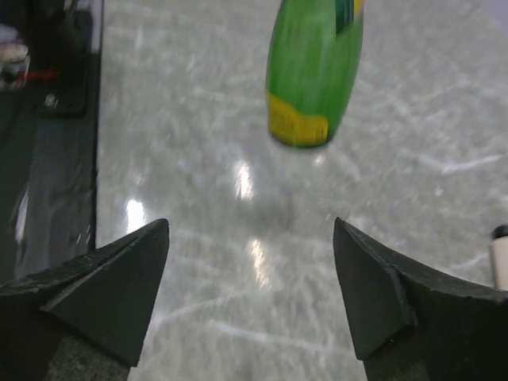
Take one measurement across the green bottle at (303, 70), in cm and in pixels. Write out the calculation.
Physical size: about 6.6 cm
Edge pixels: (267, 66), (355, 76)
Size in pixels = sqrt((355 - 267)^2 + (76 - 66)^2) = 89 px
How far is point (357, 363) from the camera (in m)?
0.300
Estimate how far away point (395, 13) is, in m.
0.565
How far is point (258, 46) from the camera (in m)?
0.482
